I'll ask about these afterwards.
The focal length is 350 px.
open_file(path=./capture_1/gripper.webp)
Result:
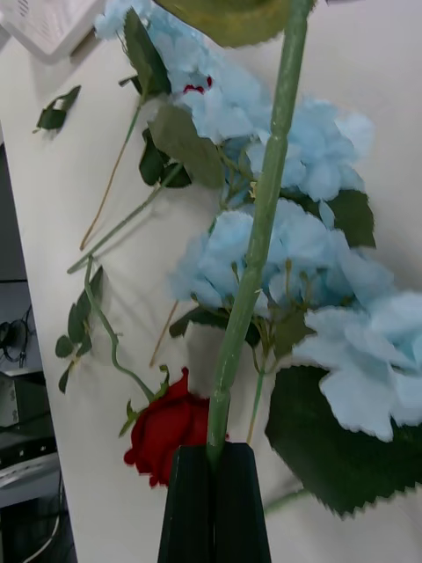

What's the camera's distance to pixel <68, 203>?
Approximately 53.1cm
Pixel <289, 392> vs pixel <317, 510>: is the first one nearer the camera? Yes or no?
Yes
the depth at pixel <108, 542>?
Approximately 34.1cm
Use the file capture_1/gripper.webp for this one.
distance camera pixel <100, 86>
Approximately 56.7cm
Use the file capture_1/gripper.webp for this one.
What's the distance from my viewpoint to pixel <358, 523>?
Approximately 23.7cm
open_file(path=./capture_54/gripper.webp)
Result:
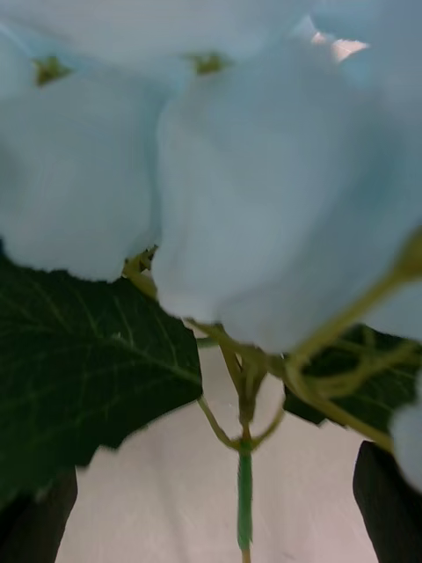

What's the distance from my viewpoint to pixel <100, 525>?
Approximately 14.6cm
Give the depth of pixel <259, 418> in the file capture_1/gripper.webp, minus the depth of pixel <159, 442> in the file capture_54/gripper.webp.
14.1cm
